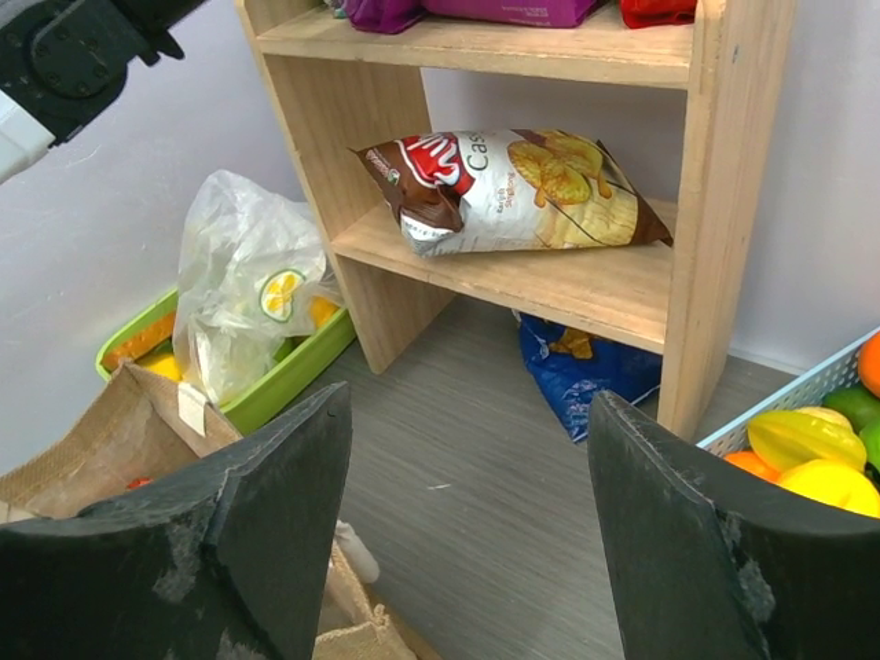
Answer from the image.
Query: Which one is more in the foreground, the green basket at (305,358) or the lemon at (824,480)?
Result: lemon
